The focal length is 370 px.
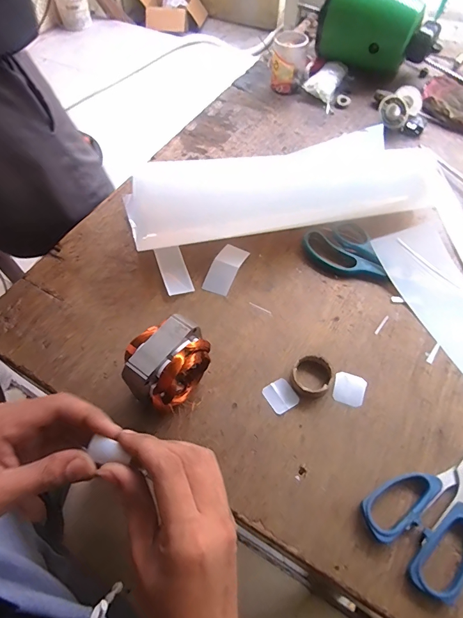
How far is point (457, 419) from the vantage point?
362 mm

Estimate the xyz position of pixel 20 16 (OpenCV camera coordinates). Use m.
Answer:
(-0.200, -0.276, 0.348)

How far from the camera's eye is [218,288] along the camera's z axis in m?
0.45

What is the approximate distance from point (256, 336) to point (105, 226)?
268 millimetres

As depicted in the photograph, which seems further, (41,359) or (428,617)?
(41,359)

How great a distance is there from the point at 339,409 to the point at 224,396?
11.6 centimetres

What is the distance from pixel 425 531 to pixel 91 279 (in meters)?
0.43

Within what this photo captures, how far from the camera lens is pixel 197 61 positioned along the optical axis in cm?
202.7

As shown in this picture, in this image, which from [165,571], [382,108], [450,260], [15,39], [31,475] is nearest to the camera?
[165,571]

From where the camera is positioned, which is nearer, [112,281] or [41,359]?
[41,359]

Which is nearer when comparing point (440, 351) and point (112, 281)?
point (440, 351)

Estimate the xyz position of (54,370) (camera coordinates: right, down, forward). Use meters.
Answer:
(-0.193, 0.067, 0.403)

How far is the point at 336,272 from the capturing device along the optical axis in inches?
18.03

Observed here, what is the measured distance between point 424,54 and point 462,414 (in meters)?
0.63

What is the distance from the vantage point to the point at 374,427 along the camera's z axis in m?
0.36

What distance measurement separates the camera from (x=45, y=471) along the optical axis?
243 millimetres

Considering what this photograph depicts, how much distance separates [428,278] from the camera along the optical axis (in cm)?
43.9

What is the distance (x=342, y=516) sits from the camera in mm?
321

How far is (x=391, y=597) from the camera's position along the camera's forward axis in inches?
11.40

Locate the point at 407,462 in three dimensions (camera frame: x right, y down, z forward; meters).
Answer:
(0.163, 0.143, 0.341)

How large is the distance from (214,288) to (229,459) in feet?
0.64

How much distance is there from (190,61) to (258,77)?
1625mm

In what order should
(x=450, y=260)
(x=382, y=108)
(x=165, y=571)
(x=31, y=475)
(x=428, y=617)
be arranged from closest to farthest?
(x=165, y=571), (x=31, y=475), (x=428, y=617), (x=450, y=260), (x=382, y=108)
